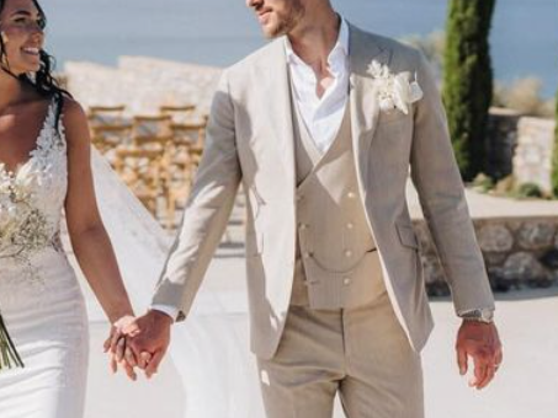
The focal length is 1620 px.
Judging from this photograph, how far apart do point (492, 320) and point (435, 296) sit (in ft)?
19.2

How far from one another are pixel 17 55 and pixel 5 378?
97cm

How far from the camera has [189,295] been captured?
4716 millimetres

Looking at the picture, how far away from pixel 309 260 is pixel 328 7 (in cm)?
75

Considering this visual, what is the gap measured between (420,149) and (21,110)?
49.2 inches

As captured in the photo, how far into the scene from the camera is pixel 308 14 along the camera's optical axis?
183 inches

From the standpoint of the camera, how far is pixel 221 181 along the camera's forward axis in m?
4.72

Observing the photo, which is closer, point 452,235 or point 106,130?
point 452,235

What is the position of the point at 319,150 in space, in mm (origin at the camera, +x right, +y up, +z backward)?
(115, 166, -4615)

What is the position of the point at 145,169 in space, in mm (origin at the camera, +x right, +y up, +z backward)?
(-1289, 388, -15683)

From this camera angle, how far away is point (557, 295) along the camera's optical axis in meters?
10.7

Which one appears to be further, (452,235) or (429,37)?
(429,37)

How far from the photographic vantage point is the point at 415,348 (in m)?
4.58

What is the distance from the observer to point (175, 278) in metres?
4.71

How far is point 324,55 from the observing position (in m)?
4.73

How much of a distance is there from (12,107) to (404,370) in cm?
146

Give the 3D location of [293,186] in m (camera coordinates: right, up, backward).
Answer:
(0.04, 0.06, -4.56)

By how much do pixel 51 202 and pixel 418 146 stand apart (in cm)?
112

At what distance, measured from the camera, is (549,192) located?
19926 millimetres

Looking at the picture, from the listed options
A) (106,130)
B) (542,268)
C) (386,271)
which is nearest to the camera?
(386,271)

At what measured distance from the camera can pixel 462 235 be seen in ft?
15.6

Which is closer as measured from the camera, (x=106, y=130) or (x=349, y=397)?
(x=349, y=397)

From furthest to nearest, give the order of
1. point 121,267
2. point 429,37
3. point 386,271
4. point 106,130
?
1. point 429,37
2. point 106,130
3. point 121,267
4. point 386,271
